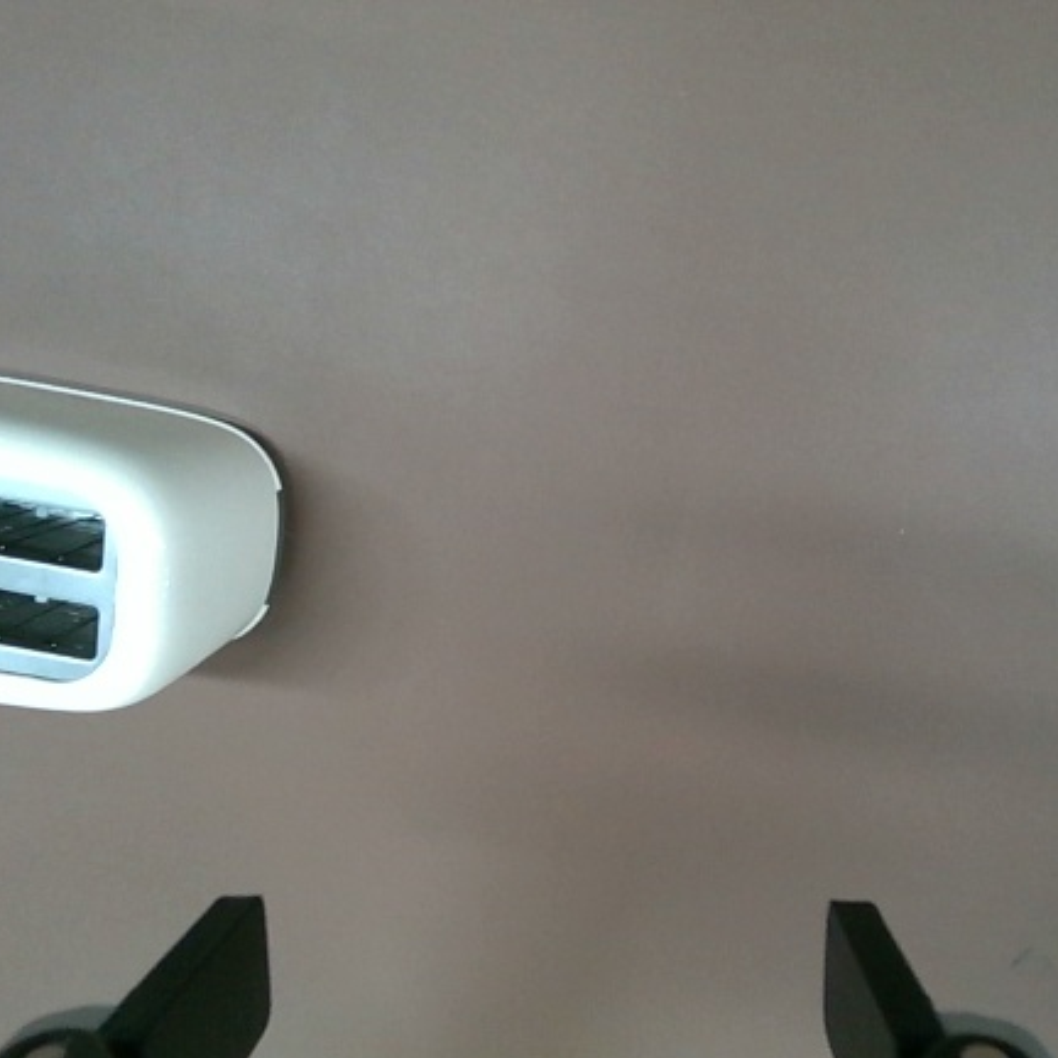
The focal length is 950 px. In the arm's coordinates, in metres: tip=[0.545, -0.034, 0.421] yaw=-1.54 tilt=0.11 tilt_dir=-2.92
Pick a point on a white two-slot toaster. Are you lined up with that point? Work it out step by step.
White two-slot toaster: pixel (35, 544)
Going straight down, the gripper lands at: (574, 565)
Gap right in the image: about -0.259 m
Gap up in the image: about 0.034 m
Image right, in the arm's axes = (cos(yaw), sin(yaw)) = (cos(-1.54), sin(-1.54)) = (0.031, -1.000)
Image up, in the arm's axes = (-sin(yaw), cos(yaw)) = (1.000, 0.031)
Move = gap right * image right + gap up * image up = -0.259 * (0.031, -1.000) + 0.034 * (1.000, 0.031) = (0.026, 0.260) m
Goal = tip + move = (0.545, -0.034) + (0.026, 0.260) = (0.571, 0.226) m
Length of the move = sqrt(0.026^2 + 0.260^2) = 0.261 m
Lined up (within 0.02 m)? 0.261 >= 0.02, so no
